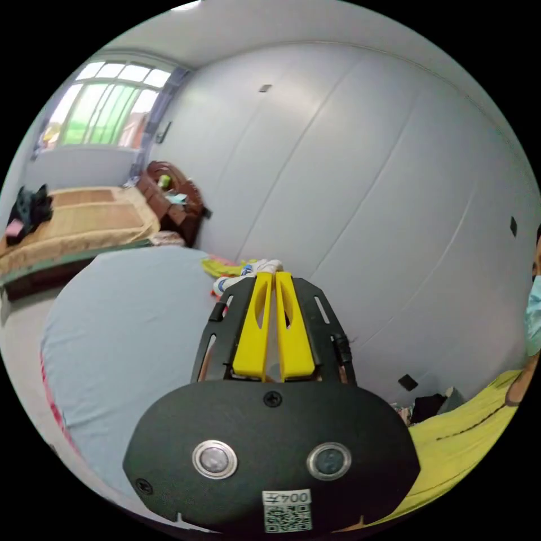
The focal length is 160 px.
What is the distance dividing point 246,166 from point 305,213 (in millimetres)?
611

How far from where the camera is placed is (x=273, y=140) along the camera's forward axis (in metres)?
0.905

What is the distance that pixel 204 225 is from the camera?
1.369 metres

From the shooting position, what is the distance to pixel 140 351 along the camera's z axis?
374 mm

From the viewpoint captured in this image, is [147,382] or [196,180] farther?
[196,180]

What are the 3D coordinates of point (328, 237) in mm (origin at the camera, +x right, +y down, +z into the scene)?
(330, -231, 915)

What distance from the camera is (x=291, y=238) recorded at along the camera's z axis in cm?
102.0

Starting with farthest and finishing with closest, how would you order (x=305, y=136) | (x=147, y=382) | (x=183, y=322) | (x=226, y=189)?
(x=226, y=189)
(x=305, y=136)
(x=183, y=322)
(x=147, y=382)

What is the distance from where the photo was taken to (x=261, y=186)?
103.2 centimetres

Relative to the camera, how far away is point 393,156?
60.4cm

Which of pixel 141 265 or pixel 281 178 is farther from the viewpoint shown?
pixel 281 178

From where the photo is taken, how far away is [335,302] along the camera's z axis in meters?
0.966

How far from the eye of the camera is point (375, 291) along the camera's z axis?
84.5cm

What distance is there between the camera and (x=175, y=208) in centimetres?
127.7

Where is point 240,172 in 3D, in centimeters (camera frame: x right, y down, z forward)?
(-25.6, -80.4, 107.9)

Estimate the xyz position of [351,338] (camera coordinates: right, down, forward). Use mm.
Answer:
(522, 421, 940)

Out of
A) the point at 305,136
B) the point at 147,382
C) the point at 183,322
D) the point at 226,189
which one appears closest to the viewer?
the point at 147,382

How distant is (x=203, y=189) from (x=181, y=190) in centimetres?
36.1

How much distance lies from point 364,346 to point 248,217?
122.6cm

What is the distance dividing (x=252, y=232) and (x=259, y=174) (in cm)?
43.2

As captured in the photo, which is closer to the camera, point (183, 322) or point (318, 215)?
point (183, 322)

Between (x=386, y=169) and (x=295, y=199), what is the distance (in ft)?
1.964

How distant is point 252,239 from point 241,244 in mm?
114
